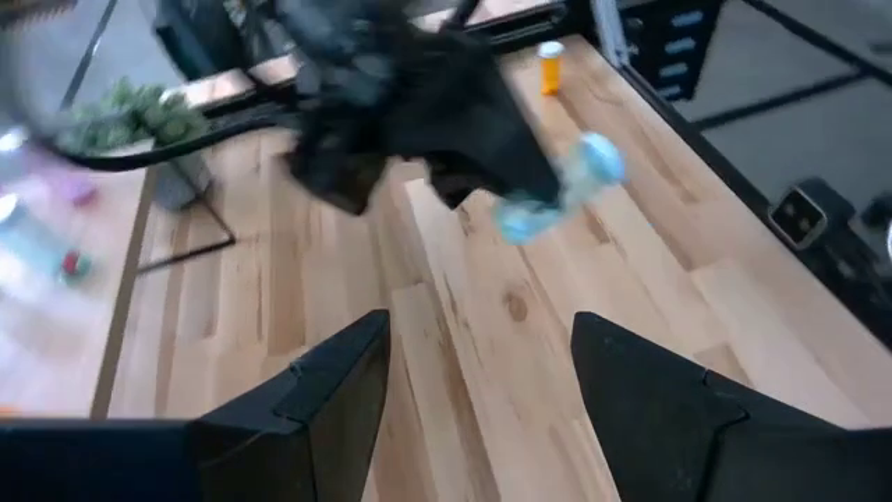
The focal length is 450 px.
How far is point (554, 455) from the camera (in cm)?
33.8
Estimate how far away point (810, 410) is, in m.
0.330
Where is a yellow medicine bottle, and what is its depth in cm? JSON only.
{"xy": [552, 48], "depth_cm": 54.1}
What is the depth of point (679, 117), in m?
0.522
